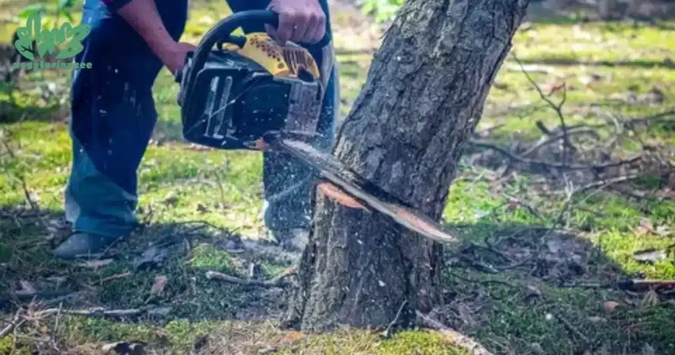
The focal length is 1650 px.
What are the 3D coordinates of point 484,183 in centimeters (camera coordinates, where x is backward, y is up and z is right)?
(-782, -3, 70)

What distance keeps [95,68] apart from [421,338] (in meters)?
2.32

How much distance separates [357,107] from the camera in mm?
4469

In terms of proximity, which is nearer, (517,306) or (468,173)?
(517,306)

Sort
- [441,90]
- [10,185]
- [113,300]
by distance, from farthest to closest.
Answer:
[10,185]
[113,300]
[441,90]

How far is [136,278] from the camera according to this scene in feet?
18.2

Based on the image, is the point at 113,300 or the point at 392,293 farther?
the point at 113,300

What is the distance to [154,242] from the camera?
6.28 m

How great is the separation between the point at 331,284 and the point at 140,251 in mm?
1863

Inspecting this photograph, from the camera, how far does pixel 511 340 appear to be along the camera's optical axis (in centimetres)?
471

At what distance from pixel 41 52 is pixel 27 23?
1058 millimetres

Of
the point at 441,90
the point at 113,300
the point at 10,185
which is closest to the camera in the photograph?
the point at 441,90

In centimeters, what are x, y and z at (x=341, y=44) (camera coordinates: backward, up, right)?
(-1350, 109, 4)

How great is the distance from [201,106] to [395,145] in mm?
1356

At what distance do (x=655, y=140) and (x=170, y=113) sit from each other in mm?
2816

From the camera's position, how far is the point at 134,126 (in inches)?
257

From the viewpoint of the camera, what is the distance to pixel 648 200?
7326 millimetres

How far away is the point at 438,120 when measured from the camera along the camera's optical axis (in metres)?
4.36

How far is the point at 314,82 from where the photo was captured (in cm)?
561

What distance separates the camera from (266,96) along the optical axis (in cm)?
549

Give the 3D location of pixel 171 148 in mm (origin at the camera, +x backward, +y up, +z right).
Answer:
(-8695, 151, -877)

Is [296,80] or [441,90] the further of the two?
[296,80]

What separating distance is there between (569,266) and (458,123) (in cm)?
175
